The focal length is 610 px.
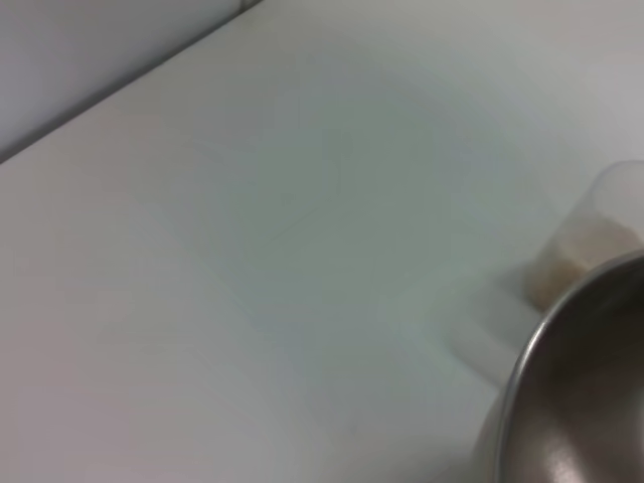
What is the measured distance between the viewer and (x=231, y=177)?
34.9cm

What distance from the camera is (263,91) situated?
0.39 metres

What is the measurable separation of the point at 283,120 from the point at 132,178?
0.10m

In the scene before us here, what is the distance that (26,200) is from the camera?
0.32 meters

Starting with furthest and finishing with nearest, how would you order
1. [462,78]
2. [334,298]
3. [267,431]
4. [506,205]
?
1. [462,78]
2. [506,205]
3. [334,298]
4. [267,431]

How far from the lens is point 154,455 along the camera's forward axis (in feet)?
0.84

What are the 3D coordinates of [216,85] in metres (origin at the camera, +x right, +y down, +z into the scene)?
(-0.062, -0.100, 0.388)

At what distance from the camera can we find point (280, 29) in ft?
1.42

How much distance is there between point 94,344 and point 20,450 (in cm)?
5.2

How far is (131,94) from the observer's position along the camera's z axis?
0.37 m

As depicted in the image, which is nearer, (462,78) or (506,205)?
(506,205)

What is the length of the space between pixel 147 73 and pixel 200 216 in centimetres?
11.4

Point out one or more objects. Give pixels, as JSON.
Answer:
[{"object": "cup", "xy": [594, 243]}]

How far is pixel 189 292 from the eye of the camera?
303mm

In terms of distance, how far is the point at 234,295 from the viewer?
12.06 inches

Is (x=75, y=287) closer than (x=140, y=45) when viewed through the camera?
Yes

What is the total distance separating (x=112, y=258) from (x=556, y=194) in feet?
0.89

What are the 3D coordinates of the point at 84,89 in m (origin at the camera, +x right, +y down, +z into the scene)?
(-0.134, -0.090, 0.360)
